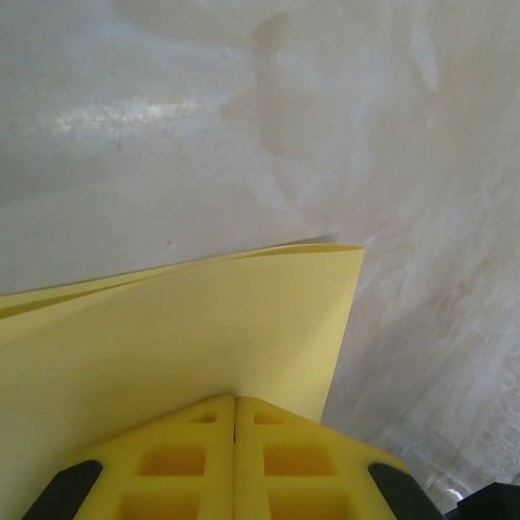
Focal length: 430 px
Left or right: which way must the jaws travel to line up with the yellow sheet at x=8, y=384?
Left.

